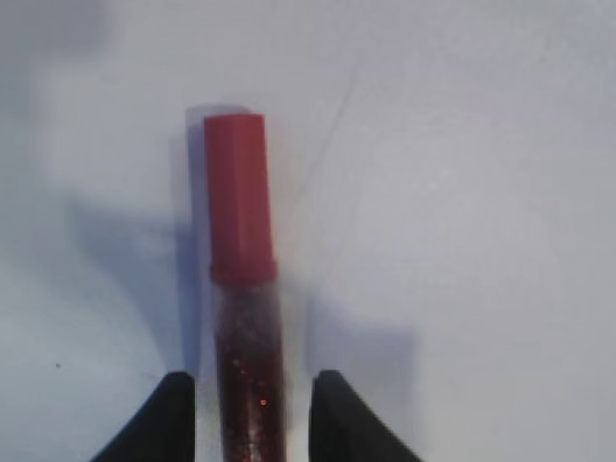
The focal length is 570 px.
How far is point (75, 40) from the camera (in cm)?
10.9
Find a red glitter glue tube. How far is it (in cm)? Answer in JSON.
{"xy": [244, 265], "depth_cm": 11.1}
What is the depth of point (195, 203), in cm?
11.8
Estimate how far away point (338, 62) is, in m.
0.11
